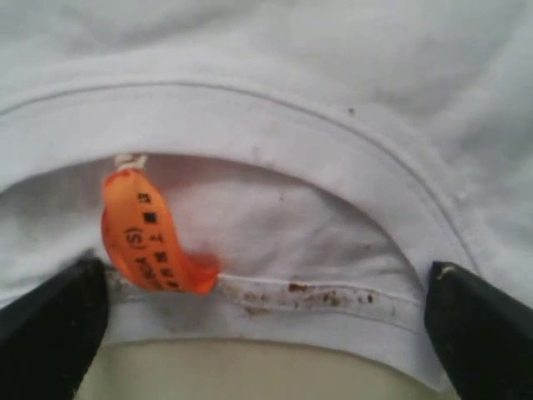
1. The orange tag seen at 141,233: lateral and vertical shift needed to align the TCP? Round it. Reply in plain English.
Depth aside, aligning with the orange tag seen at 141,233 needs a move of 0.03 m left and 0.03 m up.
